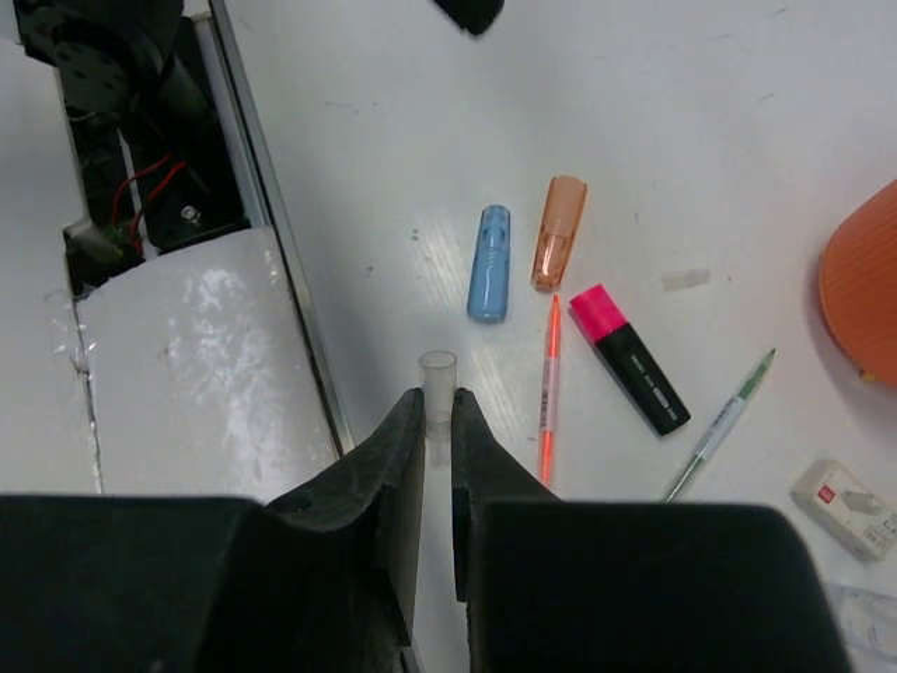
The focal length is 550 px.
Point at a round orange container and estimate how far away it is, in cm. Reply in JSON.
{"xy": [858, 269], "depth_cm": 32.6}
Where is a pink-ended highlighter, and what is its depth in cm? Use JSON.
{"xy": [603, 321], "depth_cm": 35.7}
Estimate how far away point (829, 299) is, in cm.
35.4
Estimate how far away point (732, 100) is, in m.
0.42
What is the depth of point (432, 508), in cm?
7.3
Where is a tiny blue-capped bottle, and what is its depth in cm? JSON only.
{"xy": [487, 297], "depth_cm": 36.7}
